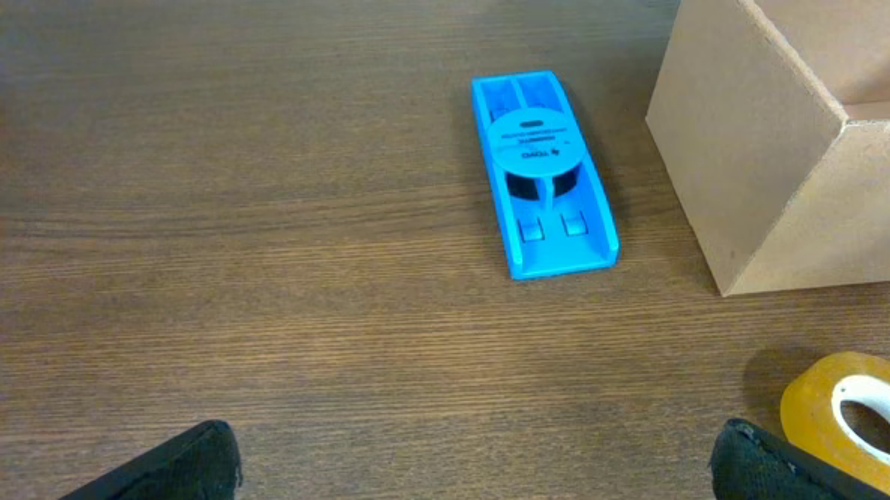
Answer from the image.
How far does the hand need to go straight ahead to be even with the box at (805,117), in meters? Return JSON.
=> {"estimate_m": 0.102}
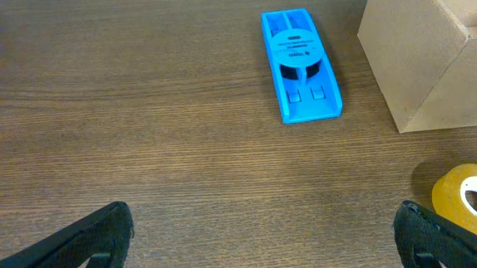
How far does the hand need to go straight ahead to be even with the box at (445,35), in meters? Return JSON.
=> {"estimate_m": 0.101}
